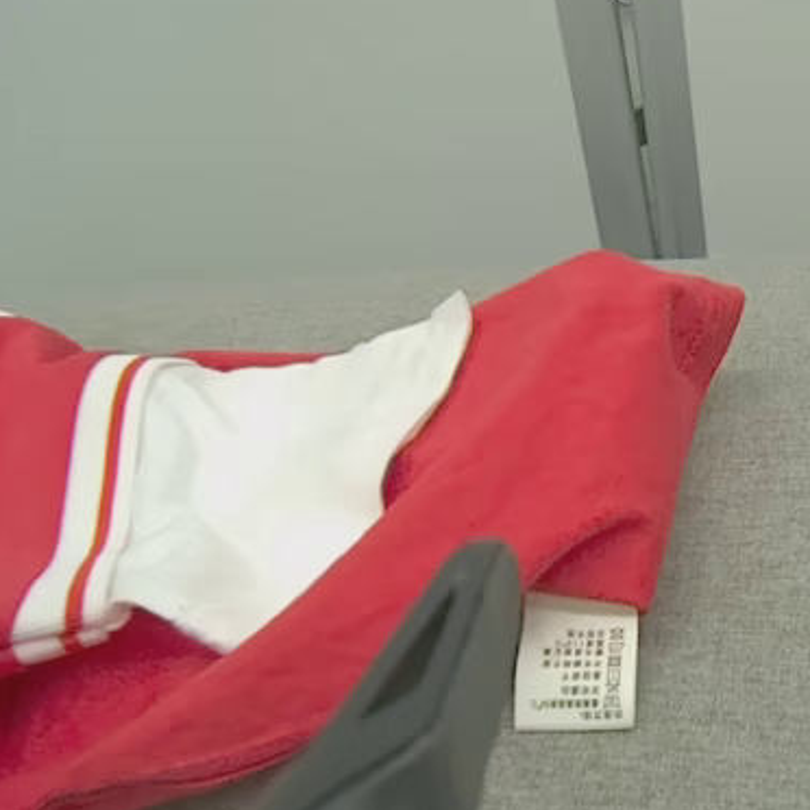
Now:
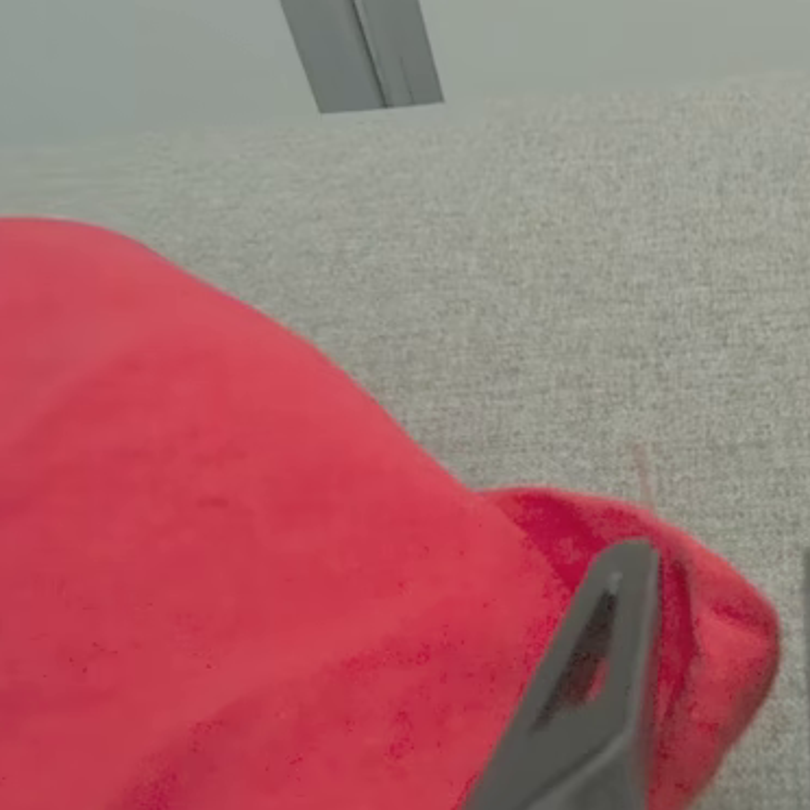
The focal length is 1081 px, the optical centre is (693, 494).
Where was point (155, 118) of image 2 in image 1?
[466, 251]
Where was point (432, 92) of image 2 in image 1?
[696, 241]
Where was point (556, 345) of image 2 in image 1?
out of view
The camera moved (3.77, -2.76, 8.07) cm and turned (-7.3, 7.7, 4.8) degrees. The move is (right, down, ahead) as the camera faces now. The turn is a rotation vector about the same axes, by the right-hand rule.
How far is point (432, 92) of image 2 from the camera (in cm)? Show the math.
Match in image 1: (696, 241)
Lens distortion: small
Without the rotation = (696, 241) rotated by (7.3, -7.7, -4.8) degrees = (519, 94)
Parallax in x = 519 - 432 = 87 px
Pixels from centre = 519 - 693 = -174 px
Depth = (focal length * move right - pixels from centre * move ahead) / parallax = (1081 * 3.77 - (-174) * 8.07) / 87 = (4075.37 - (-1404.18)) / 87 = 5479.55 / 87 = 63.0 cm
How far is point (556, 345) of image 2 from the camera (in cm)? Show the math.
Match in image 1: out of view, so can't triangulate
Depth by eye: about 21.7 cm
